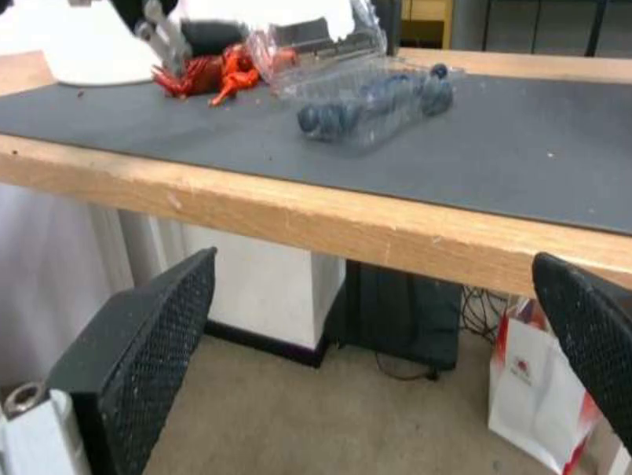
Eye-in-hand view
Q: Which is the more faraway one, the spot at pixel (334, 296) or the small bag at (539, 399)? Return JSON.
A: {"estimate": "spot at pixel (334, 296)"}
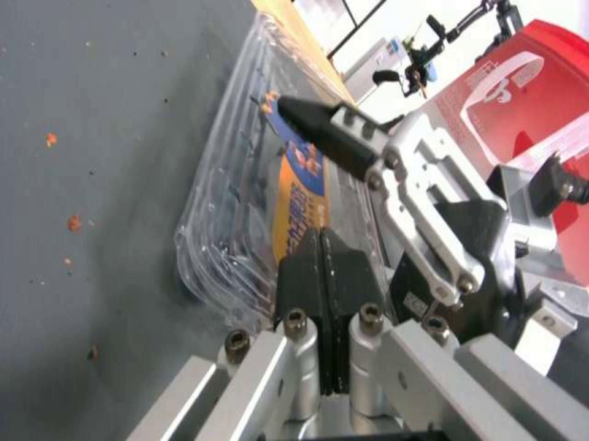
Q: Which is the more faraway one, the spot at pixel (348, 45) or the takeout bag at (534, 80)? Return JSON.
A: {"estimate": "spot at pixel (348, 45)"}
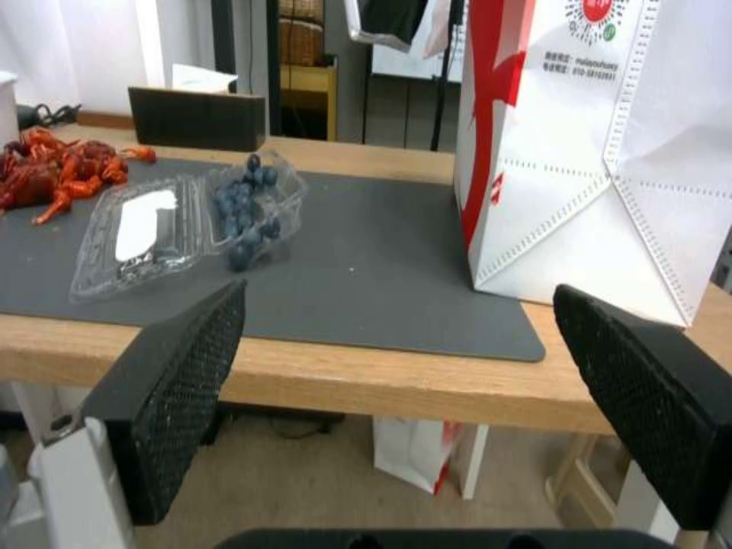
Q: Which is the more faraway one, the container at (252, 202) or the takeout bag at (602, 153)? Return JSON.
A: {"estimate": "container"}
